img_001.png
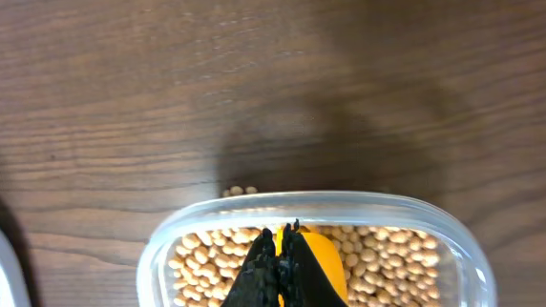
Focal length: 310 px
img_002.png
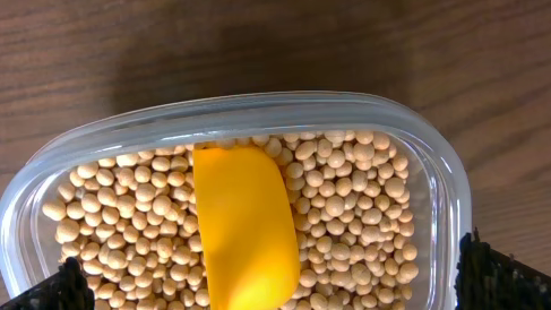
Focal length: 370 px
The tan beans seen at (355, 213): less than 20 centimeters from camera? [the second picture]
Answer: yes
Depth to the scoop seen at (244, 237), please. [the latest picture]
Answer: 13.0 centimeters, roughly.
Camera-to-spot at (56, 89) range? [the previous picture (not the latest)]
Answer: Around 21.4 centimeters.
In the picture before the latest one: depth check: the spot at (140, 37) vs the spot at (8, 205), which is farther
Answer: Probably the spot at (8, 205).
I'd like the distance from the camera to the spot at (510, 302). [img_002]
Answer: The camera is 8.1 centimeters from the spot at (510, 302).
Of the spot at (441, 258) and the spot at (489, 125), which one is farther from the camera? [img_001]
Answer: The spot at (489, 125) is farther.
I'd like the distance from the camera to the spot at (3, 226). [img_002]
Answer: Roughly 11.5 centimeters from the viewpoint.
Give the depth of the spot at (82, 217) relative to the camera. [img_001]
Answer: About 23.4 centimeters.
